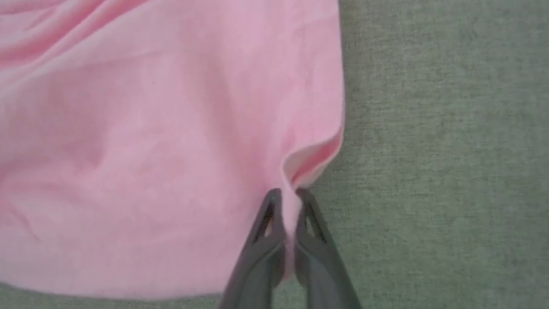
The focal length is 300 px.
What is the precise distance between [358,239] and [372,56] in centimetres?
7.2

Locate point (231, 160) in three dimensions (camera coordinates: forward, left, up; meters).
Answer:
(0.115, 0.016, -0.002)

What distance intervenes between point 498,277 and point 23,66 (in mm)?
220

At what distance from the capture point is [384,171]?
112mm

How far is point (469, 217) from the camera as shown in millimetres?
104

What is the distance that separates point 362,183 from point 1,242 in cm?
16.3

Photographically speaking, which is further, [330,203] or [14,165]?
[14,165]

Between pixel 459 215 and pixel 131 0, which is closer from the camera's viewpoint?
pixel 459 215

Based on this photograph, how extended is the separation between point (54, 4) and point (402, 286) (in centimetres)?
20.1

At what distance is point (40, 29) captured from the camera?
14.1 centimetres

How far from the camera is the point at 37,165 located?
0.14 metres

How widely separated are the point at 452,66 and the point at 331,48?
0.156 ft

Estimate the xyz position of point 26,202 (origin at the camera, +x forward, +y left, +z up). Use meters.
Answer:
(0.138, 0.112, -0.022)

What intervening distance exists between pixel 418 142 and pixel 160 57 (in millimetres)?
107

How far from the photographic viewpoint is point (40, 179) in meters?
0.14

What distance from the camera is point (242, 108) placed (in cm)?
12.2

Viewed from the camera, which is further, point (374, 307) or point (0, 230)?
point (0, 230)

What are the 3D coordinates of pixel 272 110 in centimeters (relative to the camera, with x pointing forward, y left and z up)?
(11.7, 0.1, 1.7)

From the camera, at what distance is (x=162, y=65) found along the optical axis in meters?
0.12

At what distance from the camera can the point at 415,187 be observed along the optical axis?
10.9 centimetres

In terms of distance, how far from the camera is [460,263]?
0.338ft
